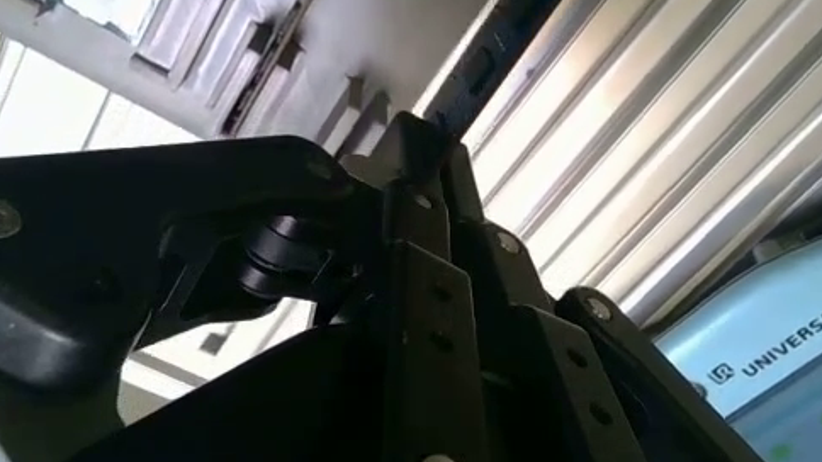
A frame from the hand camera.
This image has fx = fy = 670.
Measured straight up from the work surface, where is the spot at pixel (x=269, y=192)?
approximately 0.135 metres
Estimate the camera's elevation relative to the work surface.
approximately 0.223 metres
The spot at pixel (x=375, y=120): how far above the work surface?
approximately 0.018 metres
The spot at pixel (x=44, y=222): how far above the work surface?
approximately 0.157 metres
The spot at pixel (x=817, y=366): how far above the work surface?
approximately 0.033 metres
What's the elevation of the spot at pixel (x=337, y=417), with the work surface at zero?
approximately 0.170 metres
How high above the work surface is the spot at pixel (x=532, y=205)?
approximately 0.000 metres
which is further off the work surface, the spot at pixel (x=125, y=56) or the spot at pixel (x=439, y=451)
the spot at pixel (x=439, y=451)
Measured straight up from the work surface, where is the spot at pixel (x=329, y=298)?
approximately 0.135 metres
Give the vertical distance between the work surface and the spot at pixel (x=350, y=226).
approximately 0.127 metres
